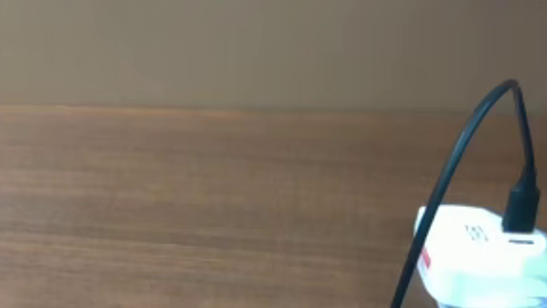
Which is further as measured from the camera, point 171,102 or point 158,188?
point 171,102

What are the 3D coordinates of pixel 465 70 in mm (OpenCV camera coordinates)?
(181, -83, 641)

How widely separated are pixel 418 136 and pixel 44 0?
1.265ft

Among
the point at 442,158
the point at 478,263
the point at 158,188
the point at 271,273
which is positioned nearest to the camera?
the point at 478,263

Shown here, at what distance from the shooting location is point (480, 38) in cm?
62.6

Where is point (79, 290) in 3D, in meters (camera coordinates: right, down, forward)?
(-0.123, 0.087, 0.376)

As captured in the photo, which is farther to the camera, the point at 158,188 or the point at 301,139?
the point at 301,139

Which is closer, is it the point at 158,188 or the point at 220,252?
the point at 220,252

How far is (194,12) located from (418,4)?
0.210 meters

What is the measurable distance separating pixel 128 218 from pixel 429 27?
348mm

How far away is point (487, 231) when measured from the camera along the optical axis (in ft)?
1.191

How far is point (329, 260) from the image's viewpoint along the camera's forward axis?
0.427 metres

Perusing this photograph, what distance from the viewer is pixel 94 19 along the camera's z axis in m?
0.593

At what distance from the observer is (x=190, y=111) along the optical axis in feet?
2.059

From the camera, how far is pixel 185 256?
1.368 ft

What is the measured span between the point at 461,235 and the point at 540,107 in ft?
1.163

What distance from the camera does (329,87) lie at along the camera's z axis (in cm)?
64.1

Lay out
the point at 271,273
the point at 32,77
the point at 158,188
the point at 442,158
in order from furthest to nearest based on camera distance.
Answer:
the point at 32,77, the point at 442,158, the point at 158,188, the point at 271,273

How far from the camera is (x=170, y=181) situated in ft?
1.658

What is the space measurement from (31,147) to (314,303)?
0.308 metres

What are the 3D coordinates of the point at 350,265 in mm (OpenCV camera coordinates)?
(48, 73, 425)

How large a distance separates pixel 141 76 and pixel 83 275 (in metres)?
0.285

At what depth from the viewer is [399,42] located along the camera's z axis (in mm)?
623
